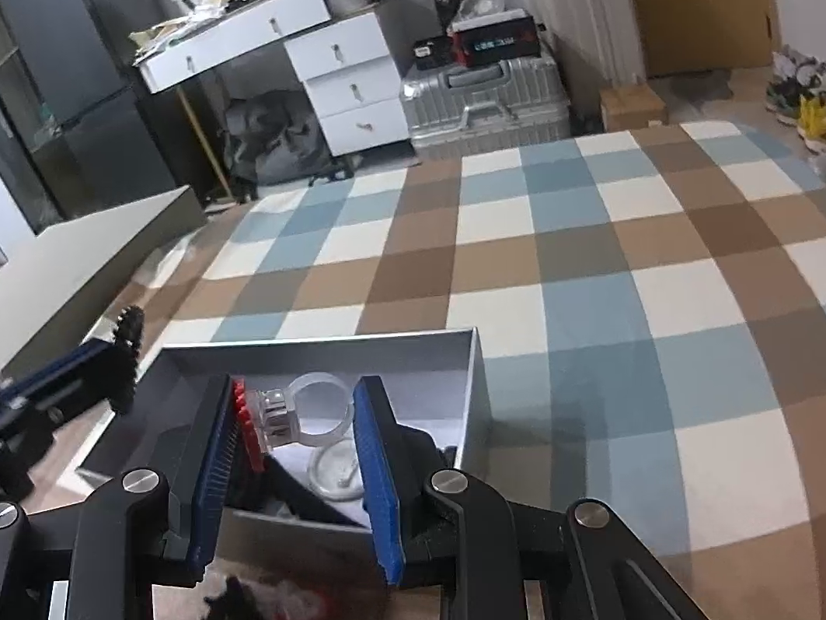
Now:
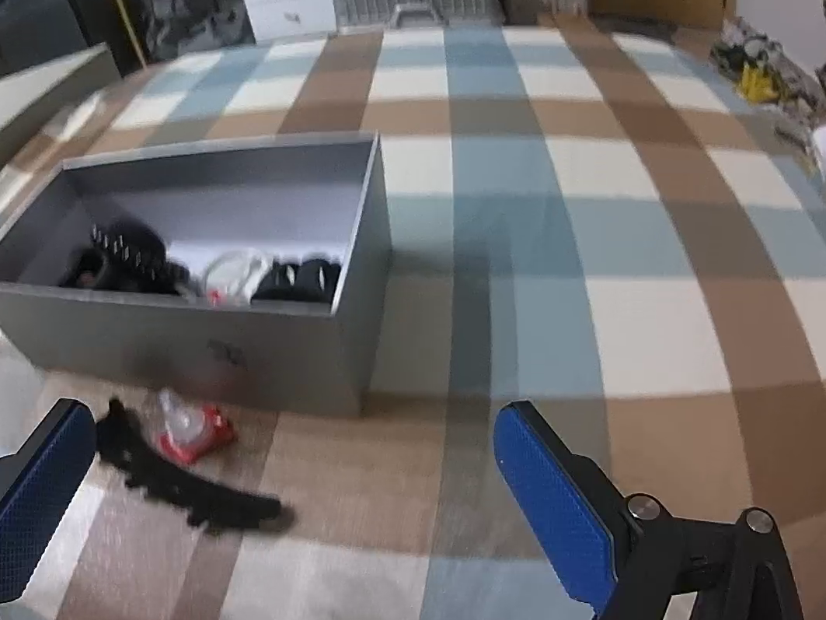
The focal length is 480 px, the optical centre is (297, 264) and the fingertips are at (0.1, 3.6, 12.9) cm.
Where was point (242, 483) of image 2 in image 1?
out of view
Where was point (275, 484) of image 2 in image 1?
out of view
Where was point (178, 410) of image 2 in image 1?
[294, 594]
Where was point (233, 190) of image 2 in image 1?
[335, 376]
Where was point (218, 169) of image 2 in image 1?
[319, 357]
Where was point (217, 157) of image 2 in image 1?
[317, 347]
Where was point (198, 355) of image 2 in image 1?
[315, 555]
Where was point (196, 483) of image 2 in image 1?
out of view
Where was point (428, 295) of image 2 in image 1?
[527, 463]
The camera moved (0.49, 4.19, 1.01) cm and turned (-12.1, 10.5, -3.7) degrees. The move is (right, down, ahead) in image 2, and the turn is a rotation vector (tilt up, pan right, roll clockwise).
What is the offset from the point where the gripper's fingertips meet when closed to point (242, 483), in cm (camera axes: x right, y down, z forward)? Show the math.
Same point in image 1: out of view, so can't triangulate
Depth ≈ 16.5 cm
Right of the camera ≈ -2.1 cm
Down from the camera ≈ 8.1 cm
From the fingertips = (right, down, depth) − fingertips = (-2.1, 8.1, 16.5) − (0.1, 3.6, 12.9) = (-2.2, 4.5, 3.6) cm
If I closed now, would that point be between the fingertips? no
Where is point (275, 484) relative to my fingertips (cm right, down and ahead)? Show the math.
Same point in image 1: out of view, so can't triangulate
Depth ≈ 16.3 cm
Right of the camera ≈ -0.8 cm
Down from the camera ≈ 8.0 cm
From the fingertips = (right, down, depth) − fingertips = (-0.8, 8.0, 16.3) − (0.1, 3.6, 12.9) = (-0.9, 4.4, 3.4) cm
If I closed now, would that point be between the fingertips? no
